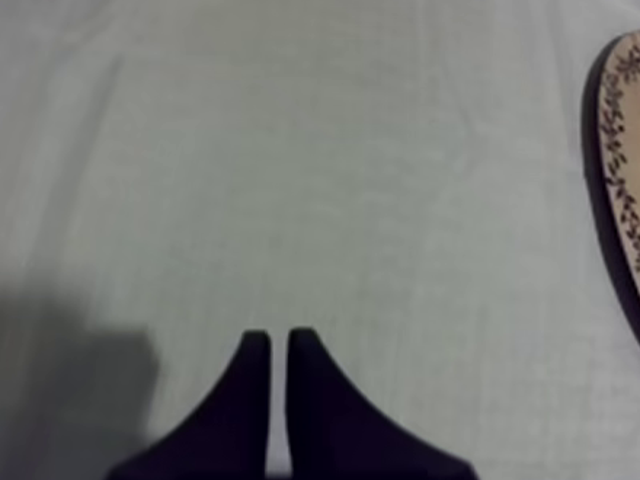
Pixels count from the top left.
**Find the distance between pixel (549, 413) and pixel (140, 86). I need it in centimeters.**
26.4 cm

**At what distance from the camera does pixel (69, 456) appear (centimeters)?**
19.7 cm

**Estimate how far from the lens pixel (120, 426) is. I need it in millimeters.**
207 mm

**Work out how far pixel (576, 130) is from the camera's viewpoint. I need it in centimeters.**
33.4 cm

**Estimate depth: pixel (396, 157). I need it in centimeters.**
28.3 cm

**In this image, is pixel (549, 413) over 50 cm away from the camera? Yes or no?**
no

